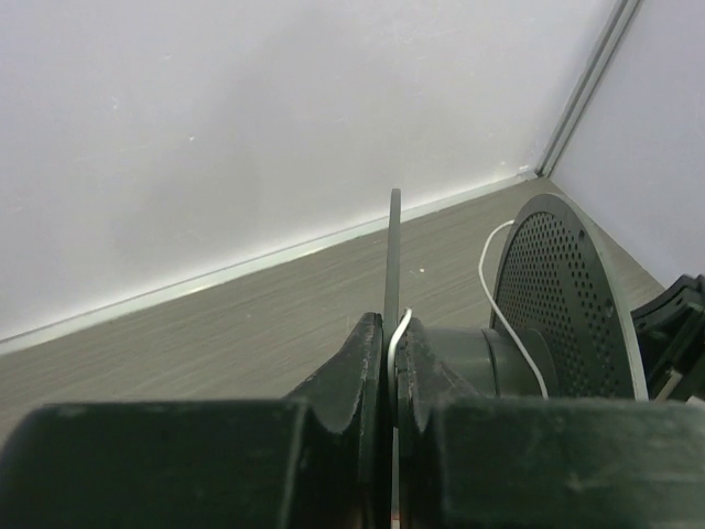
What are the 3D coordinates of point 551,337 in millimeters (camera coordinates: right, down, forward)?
(78, 29, 179)

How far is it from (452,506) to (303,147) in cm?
67.4

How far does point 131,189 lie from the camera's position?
1.965 ft

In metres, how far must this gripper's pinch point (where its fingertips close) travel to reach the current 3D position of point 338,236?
0.682

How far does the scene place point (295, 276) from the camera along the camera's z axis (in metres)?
0.761

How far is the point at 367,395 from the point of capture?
0.084 meters

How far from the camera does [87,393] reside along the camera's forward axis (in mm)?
617

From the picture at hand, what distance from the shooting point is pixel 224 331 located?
69.0cm

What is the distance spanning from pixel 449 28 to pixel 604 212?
20.17 inches

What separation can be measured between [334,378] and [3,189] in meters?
0.575

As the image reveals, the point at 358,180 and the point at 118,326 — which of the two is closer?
the point at 118,326

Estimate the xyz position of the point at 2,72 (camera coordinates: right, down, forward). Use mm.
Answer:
(-312, -173, 454)

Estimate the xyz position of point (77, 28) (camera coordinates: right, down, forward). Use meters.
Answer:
(-0.249, -0.216, 0.455)

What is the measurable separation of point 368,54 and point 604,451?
65.0 cm

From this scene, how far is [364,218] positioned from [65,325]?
47.7cm

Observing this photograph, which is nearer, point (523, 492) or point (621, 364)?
point (523, 492)

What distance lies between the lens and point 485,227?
0.872 metres

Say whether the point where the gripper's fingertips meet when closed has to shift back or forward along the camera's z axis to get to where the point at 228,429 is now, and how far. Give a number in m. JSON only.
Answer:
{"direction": "back", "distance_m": 0.116}

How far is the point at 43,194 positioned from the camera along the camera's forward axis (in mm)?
554

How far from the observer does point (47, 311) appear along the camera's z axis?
0.672 meters

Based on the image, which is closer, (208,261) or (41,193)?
(41,193)

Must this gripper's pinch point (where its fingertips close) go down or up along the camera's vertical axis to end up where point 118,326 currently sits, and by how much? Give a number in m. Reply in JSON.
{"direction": "down", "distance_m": 0.067}

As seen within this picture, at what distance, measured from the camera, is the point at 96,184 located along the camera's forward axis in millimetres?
574

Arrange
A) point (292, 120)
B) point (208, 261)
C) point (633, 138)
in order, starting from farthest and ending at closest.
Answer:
point (633, 138) > point (208, 261) > point (292, 120)

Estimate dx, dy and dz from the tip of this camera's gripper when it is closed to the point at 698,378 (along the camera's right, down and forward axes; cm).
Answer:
(22.8, 6.0, 15.6)

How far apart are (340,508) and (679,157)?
916 millimetres

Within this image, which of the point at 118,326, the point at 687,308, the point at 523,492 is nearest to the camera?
the point at 523,492
